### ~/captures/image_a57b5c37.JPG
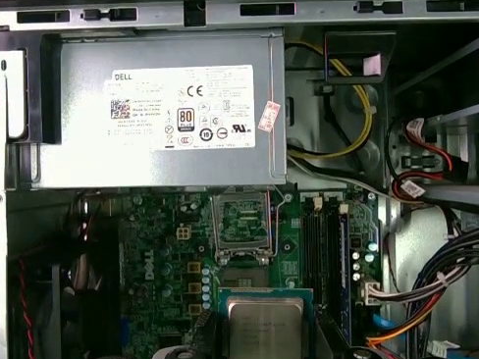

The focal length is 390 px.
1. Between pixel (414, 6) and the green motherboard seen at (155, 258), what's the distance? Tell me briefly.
About 270mm.
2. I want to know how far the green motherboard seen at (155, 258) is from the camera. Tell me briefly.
About 342mm from the camera.
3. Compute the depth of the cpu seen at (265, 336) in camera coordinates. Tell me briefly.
151mm from the camera.
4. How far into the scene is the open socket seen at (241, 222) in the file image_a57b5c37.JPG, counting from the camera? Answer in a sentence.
I'd say 339mm.
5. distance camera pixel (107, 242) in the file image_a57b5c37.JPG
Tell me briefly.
Depth: 286mm.
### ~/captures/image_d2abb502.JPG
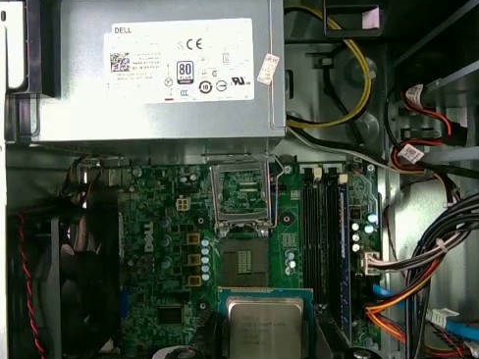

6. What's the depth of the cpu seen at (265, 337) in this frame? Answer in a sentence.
It's 152mm away.
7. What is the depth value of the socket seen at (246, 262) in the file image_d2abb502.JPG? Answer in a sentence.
That's 339mm.
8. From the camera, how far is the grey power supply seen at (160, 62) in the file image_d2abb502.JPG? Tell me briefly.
Roughly 201mm.
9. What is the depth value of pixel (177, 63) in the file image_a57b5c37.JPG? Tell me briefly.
200mm.
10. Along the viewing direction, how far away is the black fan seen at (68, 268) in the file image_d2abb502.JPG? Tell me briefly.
Estimated at 221mm.
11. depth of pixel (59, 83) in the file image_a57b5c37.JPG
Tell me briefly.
202mm.
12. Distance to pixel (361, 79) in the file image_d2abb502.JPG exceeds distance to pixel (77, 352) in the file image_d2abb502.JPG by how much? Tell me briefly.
Close to 117mm.
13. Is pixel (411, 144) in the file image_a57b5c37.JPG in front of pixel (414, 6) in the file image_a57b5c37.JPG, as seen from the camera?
no
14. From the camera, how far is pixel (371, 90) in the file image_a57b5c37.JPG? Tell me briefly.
345mm or so.
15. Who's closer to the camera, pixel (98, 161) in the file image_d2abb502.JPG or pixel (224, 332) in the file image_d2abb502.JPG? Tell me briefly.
Looks like pixel (224, 332) in the file image_d2abb502.JPG.
